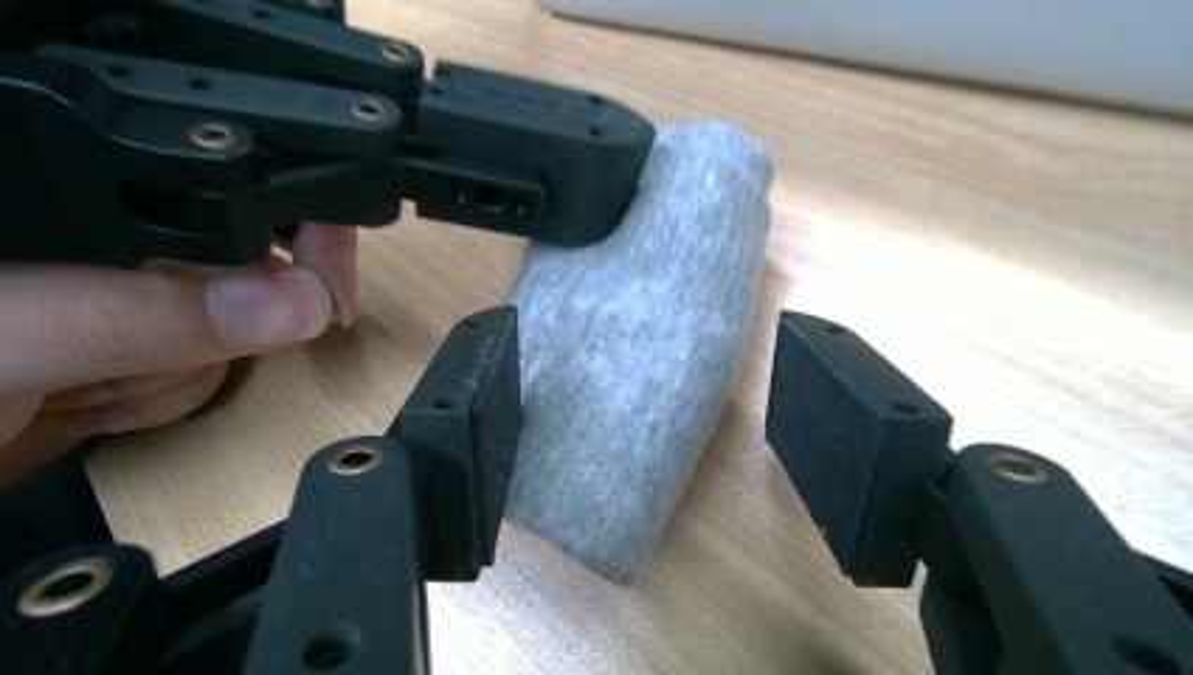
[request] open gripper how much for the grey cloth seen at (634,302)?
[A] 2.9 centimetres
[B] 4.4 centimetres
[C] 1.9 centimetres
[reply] [B] 4.4 centimetres
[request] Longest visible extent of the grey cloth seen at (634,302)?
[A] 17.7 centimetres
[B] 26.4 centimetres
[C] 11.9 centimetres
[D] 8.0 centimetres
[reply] [D] 8.0 centimetres
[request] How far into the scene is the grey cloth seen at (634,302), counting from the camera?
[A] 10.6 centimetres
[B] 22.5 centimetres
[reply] [A] 10.6 centimetres
